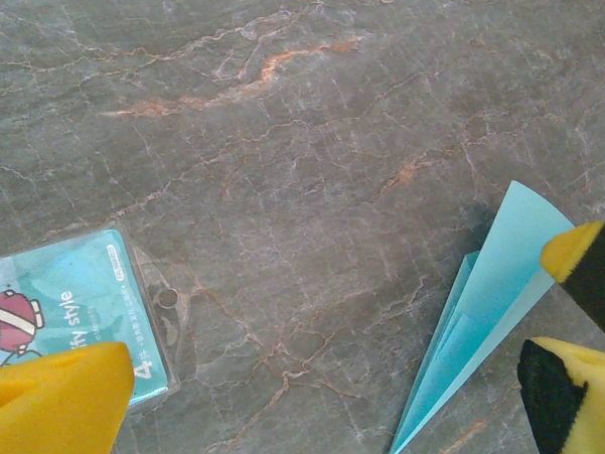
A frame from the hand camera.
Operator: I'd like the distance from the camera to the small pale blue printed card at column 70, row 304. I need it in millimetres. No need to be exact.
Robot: About 175 millimetres.
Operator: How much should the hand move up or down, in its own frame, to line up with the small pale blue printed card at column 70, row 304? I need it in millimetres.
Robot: 41 millimetres down.
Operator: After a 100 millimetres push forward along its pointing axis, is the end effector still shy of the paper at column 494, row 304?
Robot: Yes.
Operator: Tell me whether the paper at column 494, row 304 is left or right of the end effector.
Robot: Right.
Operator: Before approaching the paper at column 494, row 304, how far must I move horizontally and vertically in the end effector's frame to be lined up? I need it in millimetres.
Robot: 113 millimetres right and 94 millimetres down.
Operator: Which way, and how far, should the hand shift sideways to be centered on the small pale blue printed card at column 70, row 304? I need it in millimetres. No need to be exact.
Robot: 112 millimetres left.
